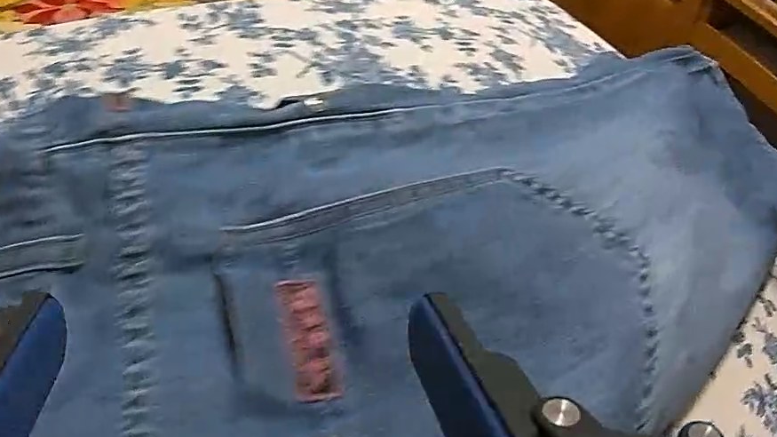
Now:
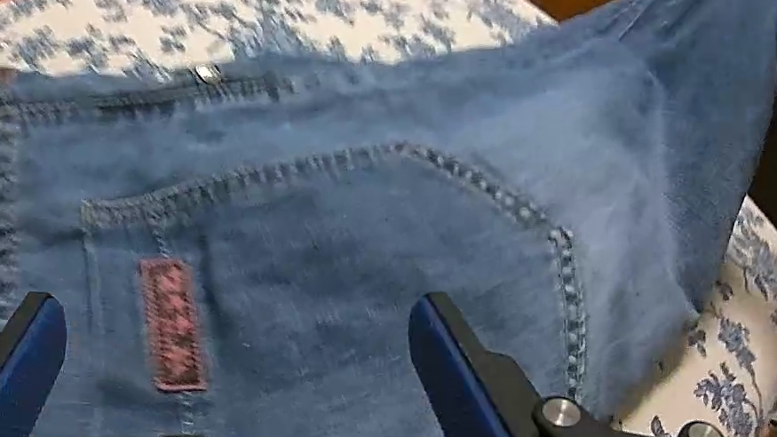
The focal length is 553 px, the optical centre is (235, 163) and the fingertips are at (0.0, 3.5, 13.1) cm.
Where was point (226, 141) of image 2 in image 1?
[340, 167]
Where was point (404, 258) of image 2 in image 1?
[511, 274]
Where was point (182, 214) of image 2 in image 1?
[308, 236]
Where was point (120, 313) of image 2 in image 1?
[256, 331]
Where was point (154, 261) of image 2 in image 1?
[287, 281]
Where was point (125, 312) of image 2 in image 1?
[261, 329]
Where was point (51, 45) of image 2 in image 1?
[142, 67]
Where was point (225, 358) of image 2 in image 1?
[357, 368]
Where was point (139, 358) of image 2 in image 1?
[277, 371]
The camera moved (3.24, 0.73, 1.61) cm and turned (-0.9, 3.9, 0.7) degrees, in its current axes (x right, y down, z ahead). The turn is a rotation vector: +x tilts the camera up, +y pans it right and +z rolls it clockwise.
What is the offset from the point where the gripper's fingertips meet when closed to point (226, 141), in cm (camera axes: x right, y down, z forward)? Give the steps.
In image 1: (340, 167)
Lens distortion: small
With the camera's turn undone = (340, 167) rotated by (0.9, -3.9, -0.7) degrees = (301, 157)
Shift in x = 301 - 226 = 75 px
Pixels from centre = 301 - 235 = 66 px
Depth = (focal length × move right - pixels from centre × move ahead) / shift = (553 × 3.24 - 66 × 1.61) / 75 = (1791.72 - 106.26) / 75 = 1685.46 / 75 = 22.5 cm
Right of the camera = (x - centre x) × depth / focal length = (226 - 235) × 22.5 / 553 = -0.4 cm
Down from the camera = (y - centre y) × depth / focal length = (141 - 163) × 22.5 / 553 = -0.9 cm
Offset = (right, down, depth) - fingertips = (-0.4, -0.9, 22.5) - (0.0, 3.5, 13.1) = (-0.4, -4.4, 9.4) cm
Is that point where the fingertips would close? no
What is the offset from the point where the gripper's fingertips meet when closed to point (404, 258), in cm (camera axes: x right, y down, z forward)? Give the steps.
In image 1: (511, 274)
Lens distortion: too large to triangulate
Depth ≈ 16.8 cm
Right of the camera ≈ 5.3 cm
Down from the camera ≈ 3.0 cm
Offset = (right, down, depth) - fingertips = (5.3, 3.0, 16.8) - (0.0, 3.5, 13.1) = (5.3, -0.5, 3.7) cm
Is that point where the fingertips would close? no
